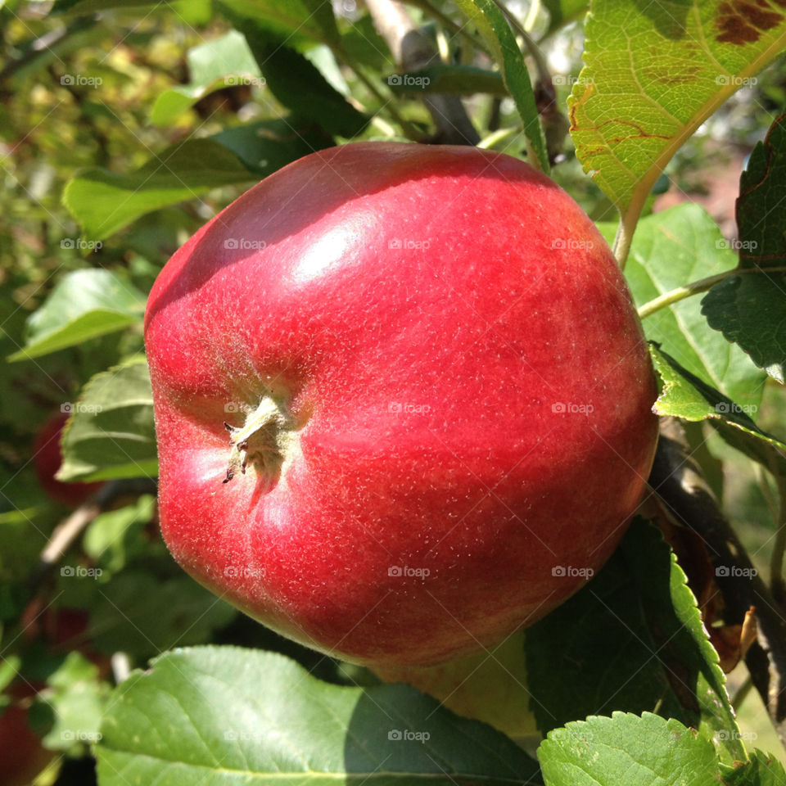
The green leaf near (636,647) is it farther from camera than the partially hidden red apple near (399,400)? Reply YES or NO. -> YES
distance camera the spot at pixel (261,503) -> 7.0 in
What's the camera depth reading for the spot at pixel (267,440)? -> 7.0 in
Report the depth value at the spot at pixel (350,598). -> 6.6 in
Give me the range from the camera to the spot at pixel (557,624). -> 7.9 in
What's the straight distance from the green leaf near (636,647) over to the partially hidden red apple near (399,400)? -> 2.4 in
